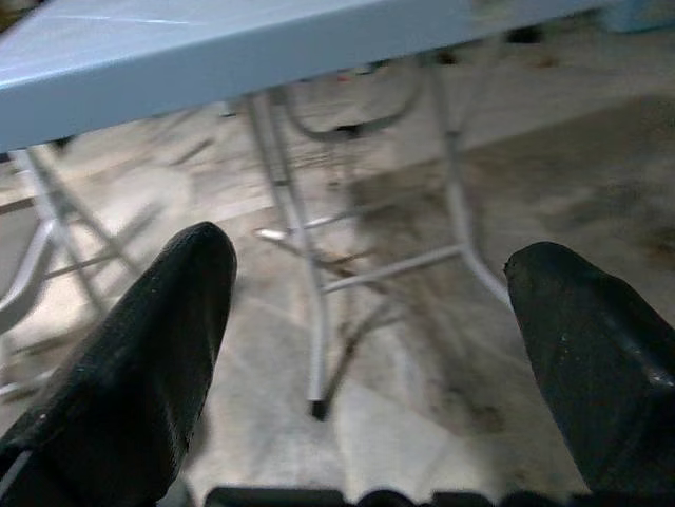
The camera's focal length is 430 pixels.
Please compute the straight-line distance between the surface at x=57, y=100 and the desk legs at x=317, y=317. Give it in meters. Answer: 0.653 m
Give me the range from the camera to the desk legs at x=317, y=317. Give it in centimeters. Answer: 87.3 cm
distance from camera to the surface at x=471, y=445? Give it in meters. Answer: 0.792 m
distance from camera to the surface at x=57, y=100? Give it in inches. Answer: 11.1 in
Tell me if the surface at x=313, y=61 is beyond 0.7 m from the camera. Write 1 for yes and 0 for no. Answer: 0
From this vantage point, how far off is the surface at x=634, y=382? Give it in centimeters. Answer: 6.1 cm
